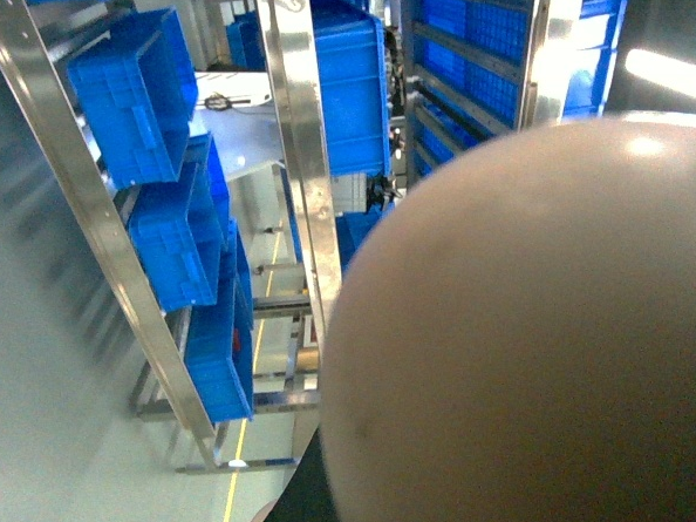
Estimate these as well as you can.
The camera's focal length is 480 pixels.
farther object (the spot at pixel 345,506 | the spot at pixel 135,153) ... The spot at pixel 135,153
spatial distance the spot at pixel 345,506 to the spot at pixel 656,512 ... 4.0 centimetres
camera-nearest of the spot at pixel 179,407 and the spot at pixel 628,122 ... The spot at pixel 628,122
